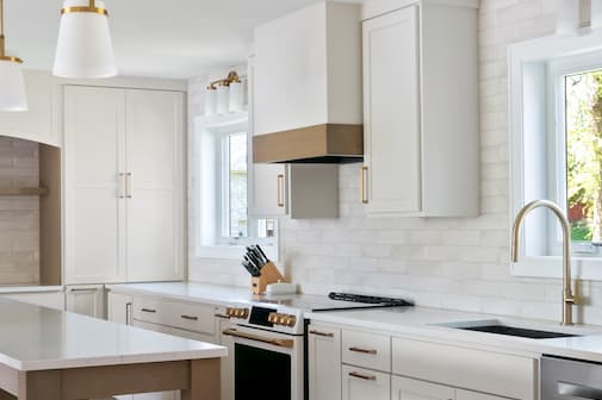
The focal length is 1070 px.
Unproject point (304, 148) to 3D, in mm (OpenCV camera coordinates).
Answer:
(21, -256, 5389)

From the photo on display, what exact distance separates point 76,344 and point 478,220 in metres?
2.08

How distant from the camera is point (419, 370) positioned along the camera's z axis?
416cm

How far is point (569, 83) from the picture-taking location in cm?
459

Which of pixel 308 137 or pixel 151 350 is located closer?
pixel 151 350

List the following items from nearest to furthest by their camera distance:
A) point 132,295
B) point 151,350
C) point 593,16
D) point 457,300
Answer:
point 151,350
point 593,16
point 457,300
point 132,295

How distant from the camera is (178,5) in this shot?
5426mm

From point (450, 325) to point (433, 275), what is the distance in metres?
0.83

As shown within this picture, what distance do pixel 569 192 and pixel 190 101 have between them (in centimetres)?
401

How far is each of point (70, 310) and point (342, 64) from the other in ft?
10.7

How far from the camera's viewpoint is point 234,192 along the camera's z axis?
7607 mm

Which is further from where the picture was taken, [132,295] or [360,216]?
[132,295]

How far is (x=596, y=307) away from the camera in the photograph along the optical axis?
13.8 ft

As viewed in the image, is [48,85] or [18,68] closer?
[18,68]

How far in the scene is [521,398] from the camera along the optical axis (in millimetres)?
3595

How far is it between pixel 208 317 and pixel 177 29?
5.27 feet

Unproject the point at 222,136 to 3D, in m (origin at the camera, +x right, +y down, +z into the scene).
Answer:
(-0.56, -0.45, 7.76)

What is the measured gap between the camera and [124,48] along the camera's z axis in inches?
261

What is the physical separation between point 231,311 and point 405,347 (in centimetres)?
167

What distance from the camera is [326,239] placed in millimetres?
6112

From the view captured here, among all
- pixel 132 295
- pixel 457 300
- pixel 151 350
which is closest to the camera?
pixel 151 350

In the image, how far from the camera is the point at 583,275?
4.28 meters

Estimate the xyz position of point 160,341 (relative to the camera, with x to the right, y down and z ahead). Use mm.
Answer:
(-478, 483, 3644)
